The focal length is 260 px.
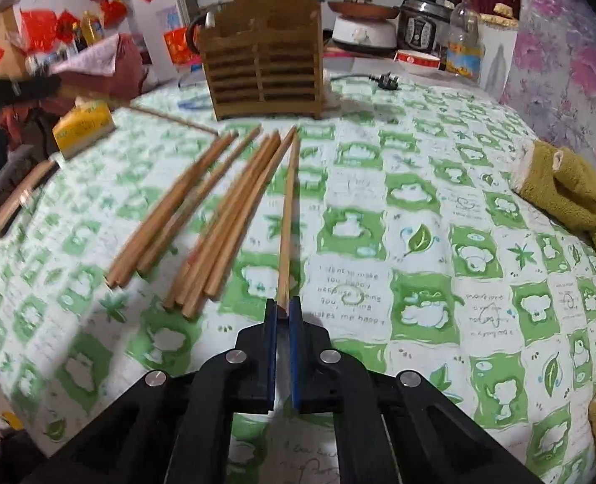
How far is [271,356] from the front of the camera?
8.2 centimetres

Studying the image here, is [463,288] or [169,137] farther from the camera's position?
[169,137]

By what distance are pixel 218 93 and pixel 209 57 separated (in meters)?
0.05

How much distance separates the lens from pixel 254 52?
236mm

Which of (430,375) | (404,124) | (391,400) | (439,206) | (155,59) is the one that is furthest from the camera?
(155,59)

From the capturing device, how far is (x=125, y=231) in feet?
0.58

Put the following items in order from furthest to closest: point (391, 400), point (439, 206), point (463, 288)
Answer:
point (439, 206) → point (463, 288) → point (391, 400)

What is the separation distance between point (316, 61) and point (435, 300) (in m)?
0.27

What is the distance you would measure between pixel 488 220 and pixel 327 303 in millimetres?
151

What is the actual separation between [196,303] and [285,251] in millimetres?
61

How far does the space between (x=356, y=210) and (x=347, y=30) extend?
80.3 cm

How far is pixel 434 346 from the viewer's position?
0.363ft

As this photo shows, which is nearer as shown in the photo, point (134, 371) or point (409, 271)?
point (134, 371)

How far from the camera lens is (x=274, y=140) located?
0.824 feet

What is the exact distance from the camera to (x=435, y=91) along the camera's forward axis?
0.39 m

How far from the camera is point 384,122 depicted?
275 mm

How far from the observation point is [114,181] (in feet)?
0.76

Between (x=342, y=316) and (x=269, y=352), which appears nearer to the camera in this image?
(x=269, y=352)

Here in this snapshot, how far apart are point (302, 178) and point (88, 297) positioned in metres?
0.19

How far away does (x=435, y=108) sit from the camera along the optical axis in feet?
1.05

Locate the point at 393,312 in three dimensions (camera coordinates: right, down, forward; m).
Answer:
(0.051, 0.037, 0.126)

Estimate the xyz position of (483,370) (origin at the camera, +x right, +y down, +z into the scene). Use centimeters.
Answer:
(9.9, 6.7, 9.7)

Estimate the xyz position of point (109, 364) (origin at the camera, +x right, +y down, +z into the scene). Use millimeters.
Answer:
(-106, 71, 105)
